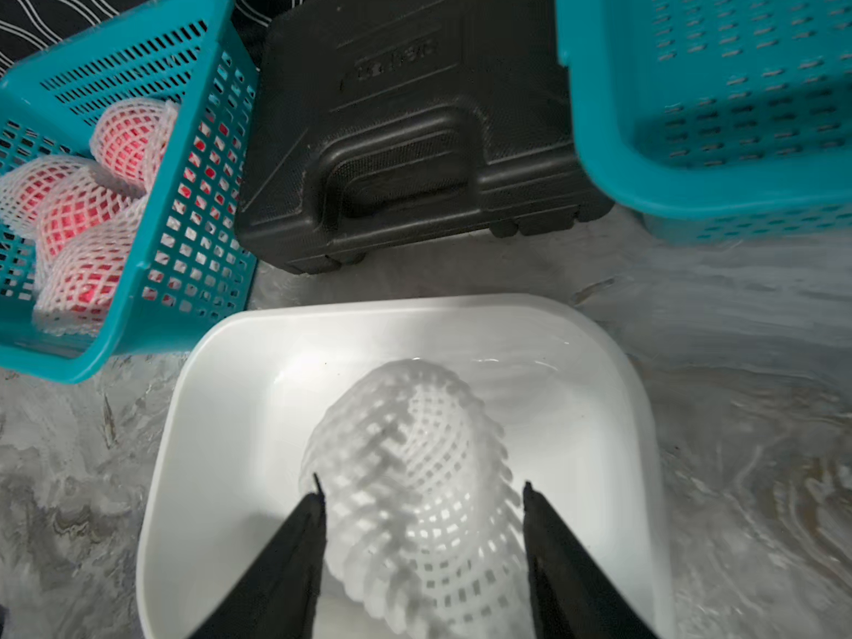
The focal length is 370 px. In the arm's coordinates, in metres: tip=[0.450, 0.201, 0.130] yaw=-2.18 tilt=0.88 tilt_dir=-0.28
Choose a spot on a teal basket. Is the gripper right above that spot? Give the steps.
Teal basket: at (169, 50)
Where the gripper would land: (505, 483)
Gap right in the picture ~ -0.238 m
Gap up in the picture ~ 0.303 m
Picture right, in the arm's axes = (cos(yaw), sin(yaw)) = (cos(-2.18), sin(-2.18)) = (-0.572, -0.820)
Picture up, in the arm's axes = (-sin(yaw), cos(yaw)) = (0.820, -0.572)
Move = gap right * picture right + gap up * picture up = -0.238 * (-0.572, -0.820) + 0.303 * (0.820, -0.572) = (0.385, 0.022) m
Goal = tip + move = (0.450, 0.201) + (0.385, 0.022) = (0.835, 0.223) m
Length of the move = sqrt(0.385**2 + 0.022**2) = 0.386 m
Lined up (within 0.02 m)? 0.386 >= 0.02, so no
